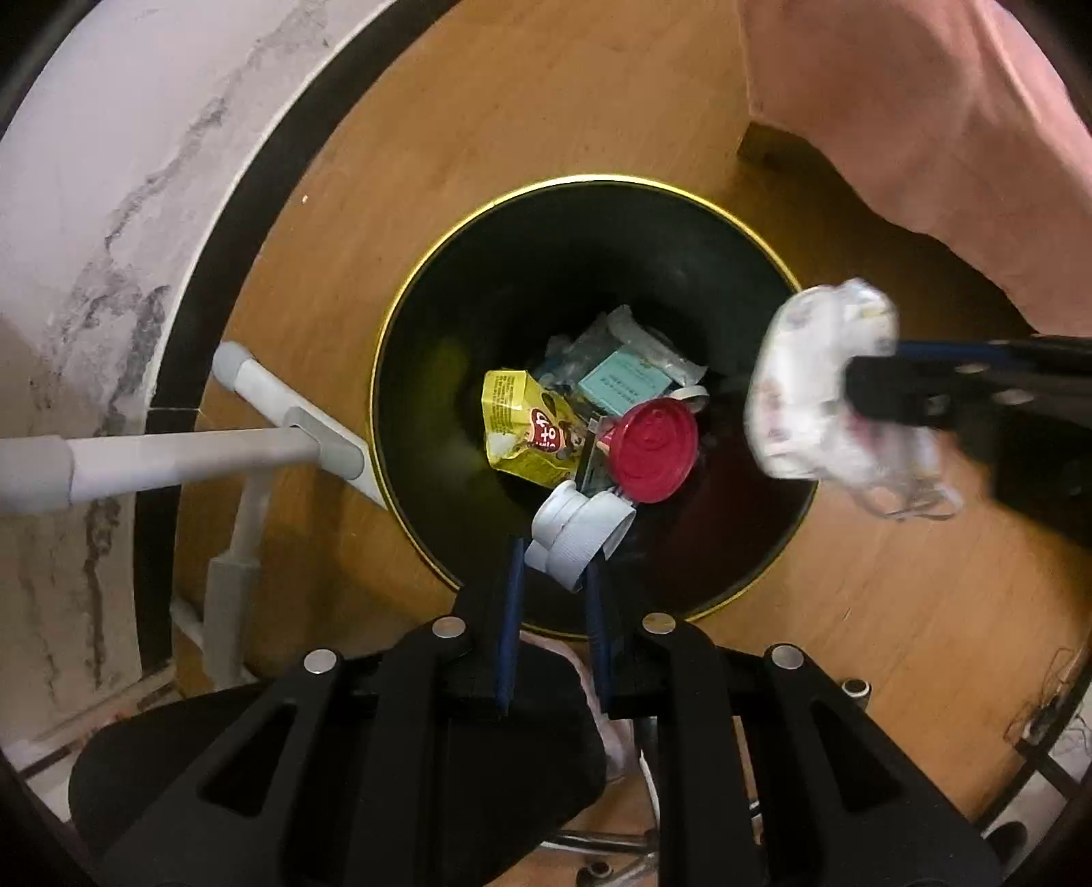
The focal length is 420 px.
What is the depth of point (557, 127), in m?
0.446
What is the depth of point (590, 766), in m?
0.314
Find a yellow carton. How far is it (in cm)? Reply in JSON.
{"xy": [521, 426], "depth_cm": 33.5}
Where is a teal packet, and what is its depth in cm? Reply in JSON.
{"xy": [625, 381], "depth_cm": 35.0}
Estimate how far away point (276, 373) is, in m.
0.516
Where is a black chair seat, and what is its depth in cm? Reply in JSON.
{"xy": [340, 750], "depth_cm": 5.3}
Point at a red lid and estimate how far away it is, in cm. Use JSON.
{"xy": [654, 440], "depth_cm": 34.3}
